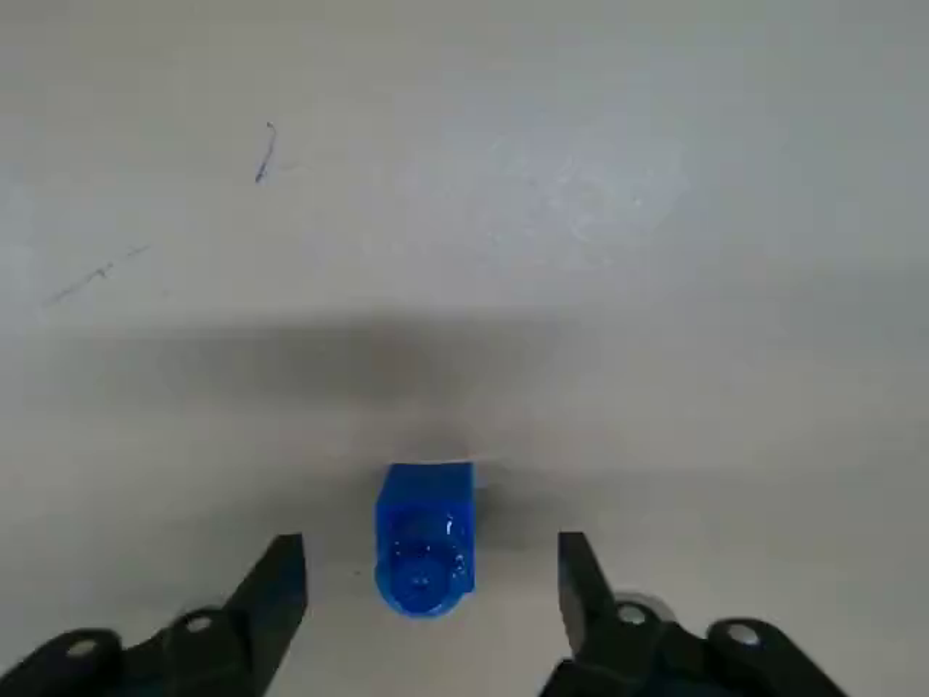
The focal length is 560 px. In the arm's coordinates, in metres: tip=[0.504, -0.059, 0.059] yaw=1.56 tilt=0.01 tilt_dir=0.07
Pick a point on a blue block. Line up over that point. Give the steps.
Blue block: at (424, 572)
Where the gripper would land: (435, 547)
Offset right in the picture: about -0.003 m
Offset up in the picture: about -0.005 m
Picture right, in the arm's axes = (cos(yaw), sin(yaw)) = (cos(1.56), sin(1.56)) = (0.011, 1.000)
Picture up, in the arm's axes = (-sin(yaw), cos(yaw)) = (-1.000, 0.011)
Move = offset right * picture right + offset up * picture up = -0.003 * (0.011, 1.000) + (-0.005) * (-1.000, 0.011) = (0.005, -0.003) m
Target = tip + move = (0.504, -0.059) + (0.005, -0.003) = (0.509, -0.062) m
Length of the move = sqrt(0.005^2 + (-0.003)^2) = 0.006 m
Already lined up (within 0.02 m)? 0.006 < 0.02, so yes
